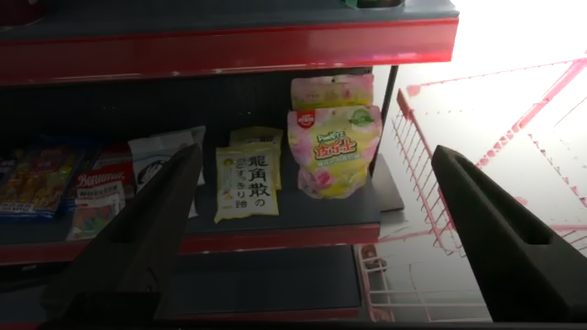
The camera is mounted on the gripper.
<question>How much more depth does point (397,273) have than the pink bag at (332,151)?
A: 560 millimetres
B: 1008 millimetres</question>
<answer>A</answer>
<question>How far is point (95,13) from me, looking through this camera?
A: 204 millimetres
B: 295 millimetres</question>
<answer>B</answer>
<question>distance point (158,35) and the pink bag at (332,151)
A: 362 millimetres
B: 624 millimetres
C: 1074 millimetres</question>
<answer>A</answer>
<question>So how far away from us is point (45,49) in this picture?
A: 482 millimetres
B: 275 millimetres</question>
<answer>B</answer>
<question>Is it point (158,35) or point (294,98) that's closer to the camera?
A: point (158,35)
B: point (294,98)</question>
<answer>A</answer>
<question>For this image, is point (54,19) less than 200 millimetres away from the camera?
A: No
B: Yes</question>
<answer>A</answer>
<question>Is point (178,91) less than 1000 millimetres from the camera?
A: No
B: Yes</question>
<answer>B</answer>
